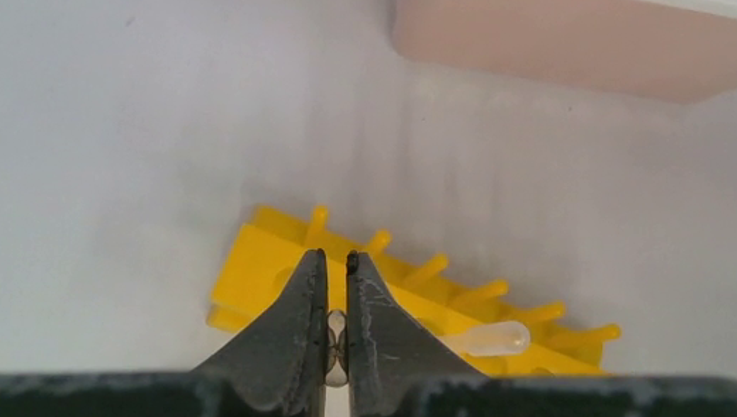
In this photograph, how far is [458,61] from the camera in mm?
425

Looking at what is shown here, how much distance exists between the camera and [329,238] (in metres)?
0.368

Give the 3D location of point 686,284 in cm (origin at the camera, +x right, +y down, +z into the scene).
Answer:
(22.0, 5.2, 42.9)

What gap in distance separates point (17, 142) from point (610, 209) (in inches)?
15.46

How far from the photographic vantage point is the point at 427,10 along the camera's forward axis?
359 mm

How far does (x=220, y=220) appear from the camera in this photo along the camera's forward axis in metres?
0.374

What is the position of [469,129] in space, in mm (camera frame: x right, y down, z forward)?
(71, -55, 429)

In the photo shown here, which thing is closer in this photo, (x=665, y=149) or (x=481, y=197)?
(x=481, y=197)

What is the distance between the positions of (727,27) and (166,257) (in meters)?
0.350

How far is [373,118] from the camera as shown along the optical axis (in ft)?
1.366

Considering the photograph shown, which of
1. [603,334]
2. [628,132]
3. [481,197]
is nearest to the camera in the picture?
[603,334]

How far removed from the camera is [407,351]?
0.087m

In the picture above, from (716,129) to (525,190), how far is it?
0.173m

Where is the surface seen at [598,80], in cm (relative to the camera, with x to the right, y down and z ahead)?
(16.3, -9.1, 43.4)

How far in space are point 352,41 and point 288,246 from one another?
0.199 meters

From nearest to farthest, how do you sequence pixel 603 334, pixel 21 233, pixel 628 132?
pixel 21 233, pixel 603 334, pixel 628 132

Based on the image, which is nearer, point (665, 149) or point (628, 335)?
point (628, 335)

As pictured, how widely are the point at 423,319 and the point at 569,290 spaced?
161 millimetres

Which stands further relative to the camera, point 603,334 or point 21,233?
point 603,334

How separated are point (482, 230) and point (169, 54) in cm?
24.0

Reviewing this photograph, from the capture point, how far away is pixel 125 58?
39.2 cm

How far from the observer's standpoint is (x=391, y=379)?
0.248ft

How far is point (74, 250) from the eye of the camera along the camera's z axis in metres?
0.351
